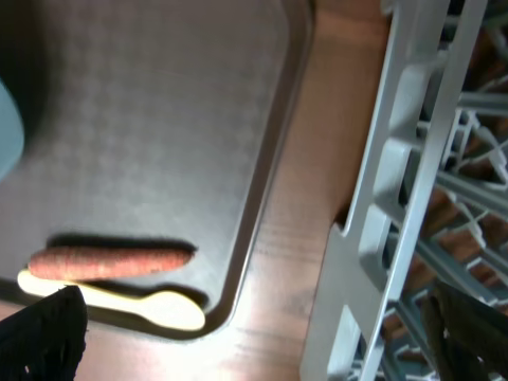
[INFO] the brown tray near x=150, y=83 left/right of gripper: left
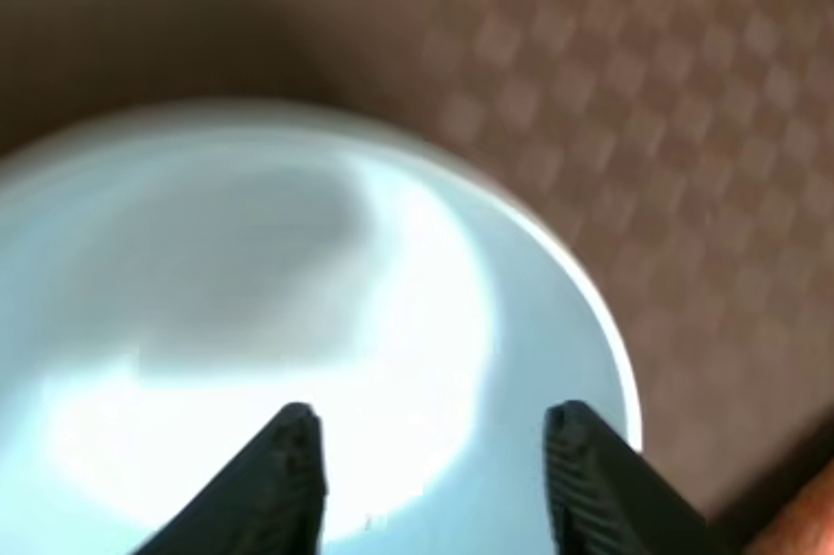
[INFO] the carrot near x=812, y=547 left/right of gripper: right
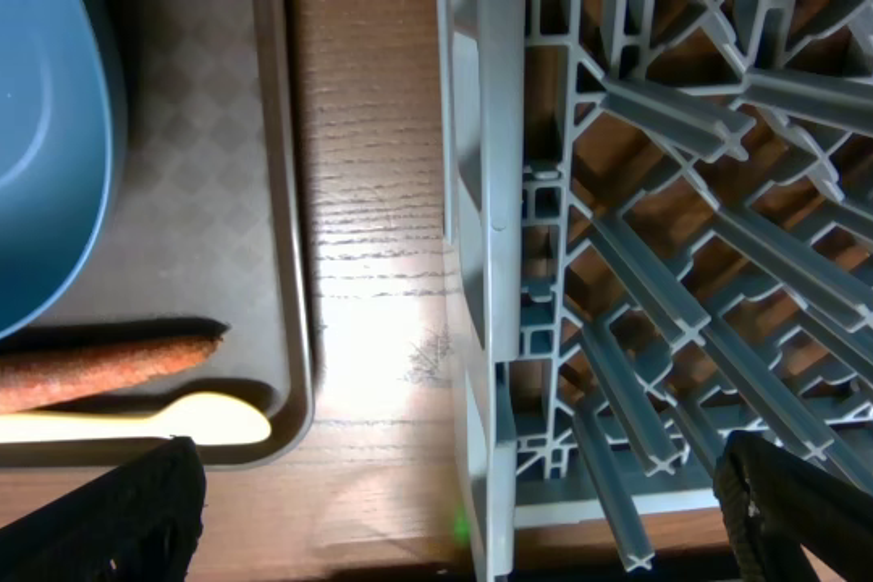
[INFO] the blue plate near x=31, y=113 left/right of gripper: left
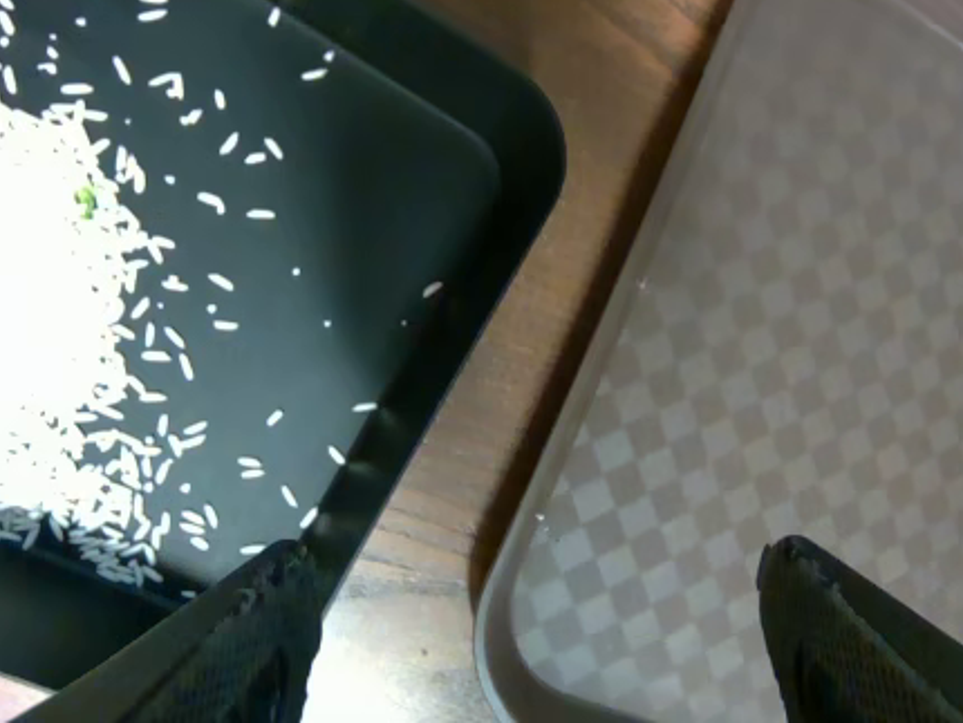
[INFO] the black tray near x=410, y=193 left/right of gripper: left
